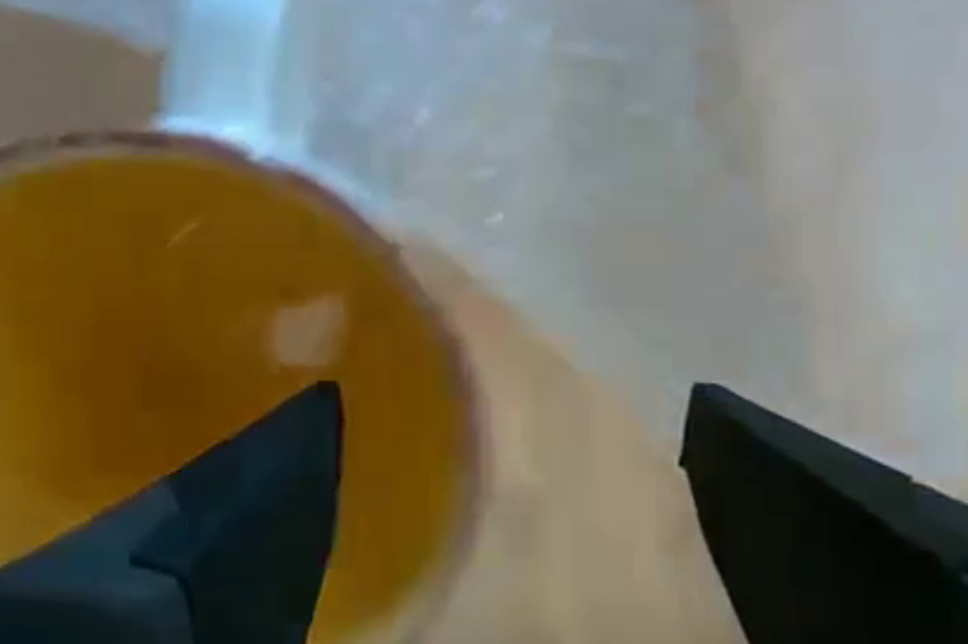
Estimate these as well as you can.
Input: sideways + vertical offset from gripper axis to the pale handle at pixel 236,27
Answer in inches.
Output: 2.4 inches left, 2.1 inches up.
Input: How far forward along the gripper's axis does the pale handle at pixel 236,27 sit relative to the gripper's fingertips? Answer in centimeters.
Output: 8.6 centimeters.
